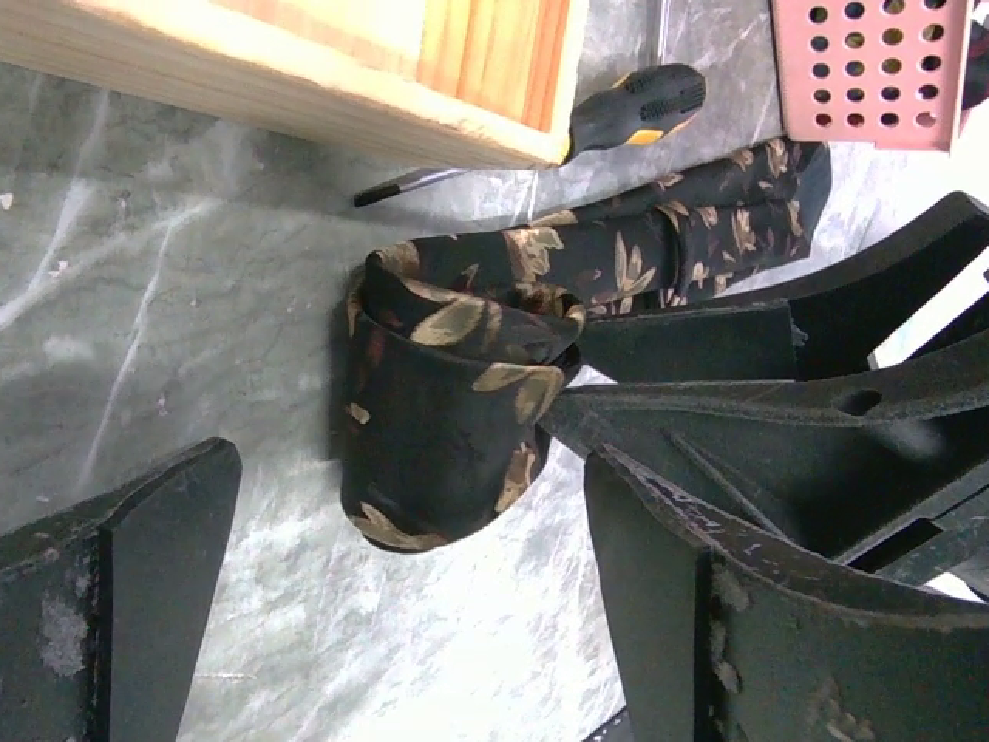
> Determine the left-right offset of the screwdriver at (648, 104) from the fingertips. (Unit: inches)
right: 3.1
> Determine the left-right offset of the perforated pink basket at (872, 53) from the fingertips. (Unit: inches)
right: 8.5
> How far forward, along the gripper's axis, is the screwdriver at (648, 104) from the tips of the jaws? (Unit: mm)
135
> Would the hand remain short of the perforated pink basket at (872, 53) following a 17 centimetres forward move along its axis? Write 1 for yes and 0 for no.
1
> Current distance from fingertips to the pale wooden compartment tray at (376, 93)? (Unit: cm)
7.5
